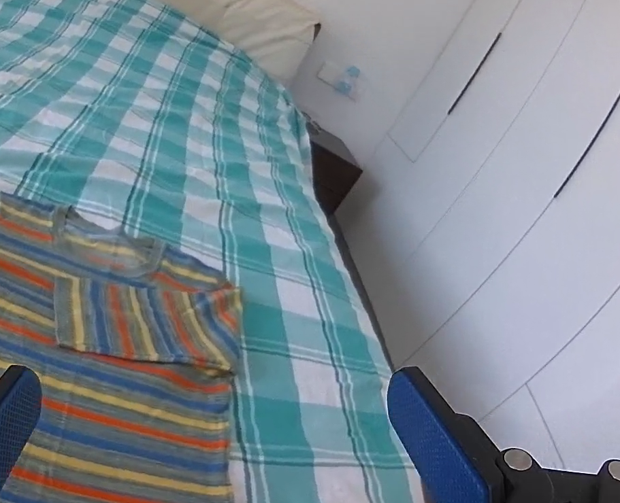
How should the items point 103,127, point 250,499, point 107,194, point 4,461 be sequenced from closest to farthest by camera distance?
point 4,461 < point 250,499 < point 107,194 < point 103,127

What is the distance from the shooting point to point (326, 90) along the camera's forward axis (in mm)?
2091

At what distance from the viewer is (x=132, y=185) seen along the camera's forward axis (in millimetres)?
672

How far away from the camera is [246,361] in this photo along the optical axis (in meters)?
0.555

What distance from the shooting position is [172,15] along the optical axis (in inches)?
57.31

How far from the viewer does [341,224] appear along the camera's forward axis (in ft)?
7.812

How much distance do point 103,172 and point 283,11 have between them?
4.607 ft

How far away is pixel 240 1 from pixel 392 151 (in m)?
1.089

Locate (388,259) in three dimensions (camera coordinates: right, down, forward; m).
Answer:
(0.364, 0.038, 1.910)

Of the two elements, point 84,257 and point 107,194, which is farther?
point 107,194

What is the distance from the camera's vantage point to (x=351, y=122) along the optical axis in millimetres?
2229

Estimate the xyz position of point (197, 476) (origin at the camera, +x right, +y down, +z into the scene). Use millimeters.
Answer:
(-106, 234, 379)

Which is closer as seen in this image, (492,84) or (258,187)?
(258,187)

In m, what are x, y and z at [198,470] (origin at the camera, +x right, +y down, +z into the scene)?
(-0.106, 0.230, 0.385)

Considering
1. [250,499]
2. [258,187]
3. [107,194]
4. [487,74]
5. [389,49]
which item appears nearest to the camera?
[250,499]

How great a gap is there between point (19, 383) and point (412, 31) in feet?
7.661

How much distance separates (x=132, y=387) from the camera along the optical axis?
410 millimetres

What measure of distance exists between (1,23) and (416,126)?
1.916m

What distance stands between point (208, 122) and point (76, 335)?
95.4cm

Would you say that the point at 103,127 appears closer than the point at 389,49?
Yes

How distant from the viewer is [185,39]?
144.7 centimetres

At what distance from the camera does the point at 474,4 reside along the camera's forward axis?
190.5cm
